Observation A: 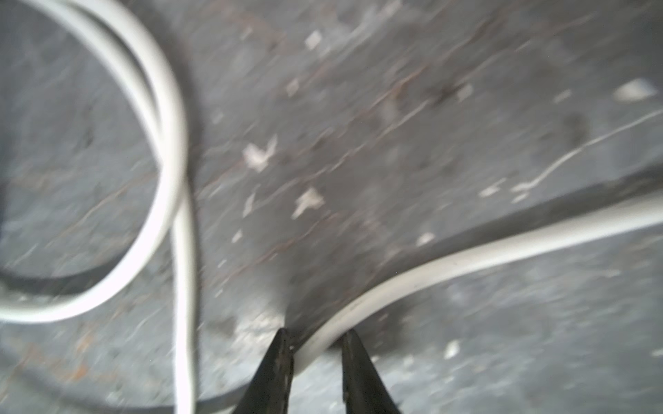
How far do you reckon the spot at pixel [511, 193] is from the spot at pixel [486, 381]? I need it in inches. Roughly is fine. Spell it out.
Three inches
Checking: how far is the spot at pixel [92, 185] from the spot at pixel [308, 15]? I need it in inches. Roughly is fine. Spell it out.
Four inches
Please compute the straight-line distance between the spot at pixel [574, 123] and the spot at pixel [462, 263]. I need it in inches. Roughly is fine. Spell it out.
Two inches
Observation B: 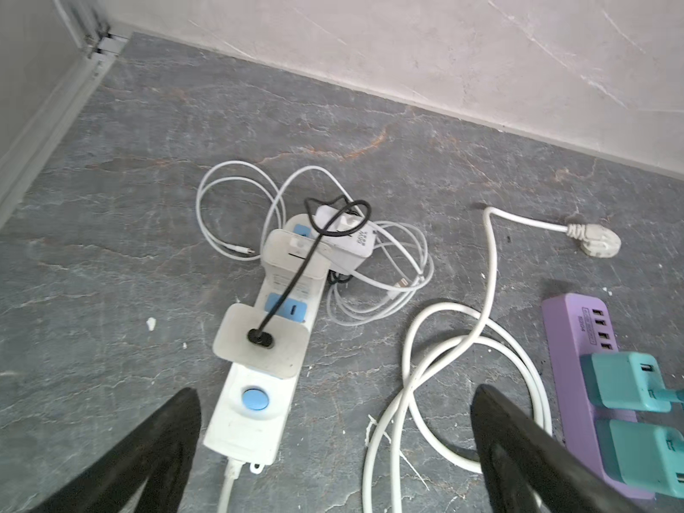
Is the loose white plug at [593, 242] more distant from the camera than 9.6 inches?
Yes
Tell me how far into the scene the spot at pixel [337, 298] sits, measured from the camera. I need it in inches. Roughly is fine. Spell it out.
Eleven inches
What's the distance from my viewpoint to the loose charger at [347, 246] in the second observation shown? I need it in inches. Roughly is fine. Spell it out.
Nine inches
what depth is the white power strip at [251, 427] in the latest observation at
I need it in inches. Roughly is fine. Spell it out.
Eight inches
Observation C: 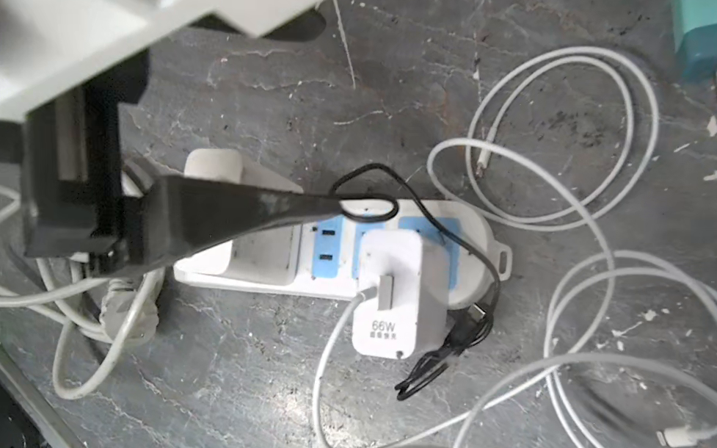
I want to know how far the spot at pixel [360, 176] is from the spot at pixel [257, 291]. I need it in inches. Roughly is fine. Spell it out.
Four inches
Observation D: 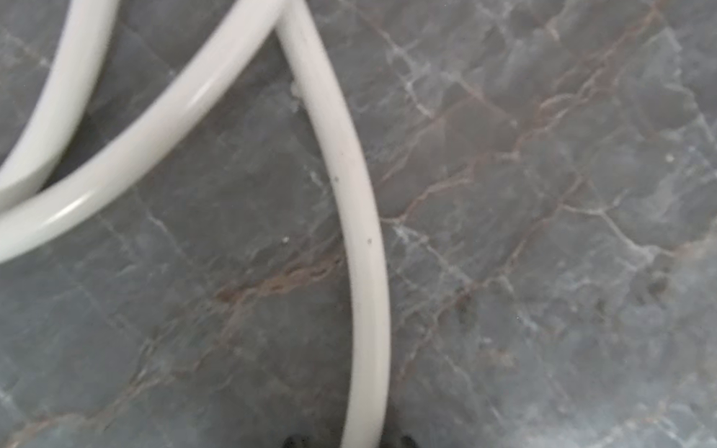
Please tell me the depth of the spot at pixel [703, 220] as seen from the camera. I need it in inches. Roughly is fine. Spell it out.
Four inches
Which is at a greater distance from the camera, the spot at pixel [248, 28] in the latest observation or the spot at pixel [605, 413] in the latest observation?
The spot at pixel [605, 413] in the latest observation
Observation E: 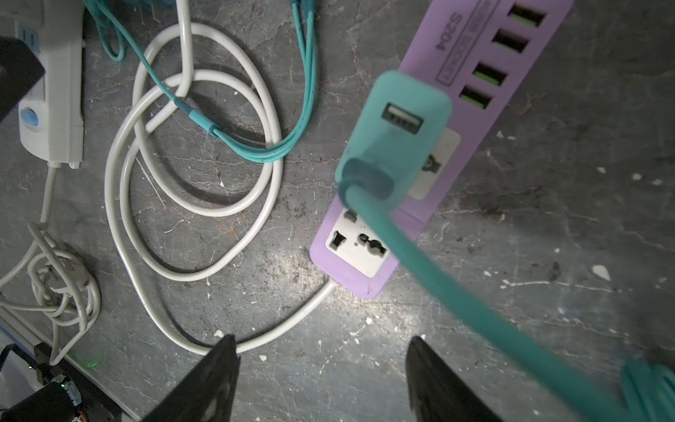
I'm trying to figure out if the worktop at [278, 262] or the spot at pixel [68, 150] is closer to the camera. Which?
The worktop at [278, 262]
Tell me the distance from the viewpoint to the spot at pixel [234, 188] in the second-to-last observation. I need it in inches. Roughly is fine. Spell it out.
Four inches
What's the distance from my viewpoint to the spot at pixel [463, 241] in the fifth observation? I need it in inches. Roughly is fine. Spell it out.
Six inches
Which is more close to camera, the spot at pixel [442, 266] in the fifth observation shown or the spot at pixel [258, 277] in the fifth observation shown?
The spot at pixel [442, 266] in the fifth observation shown
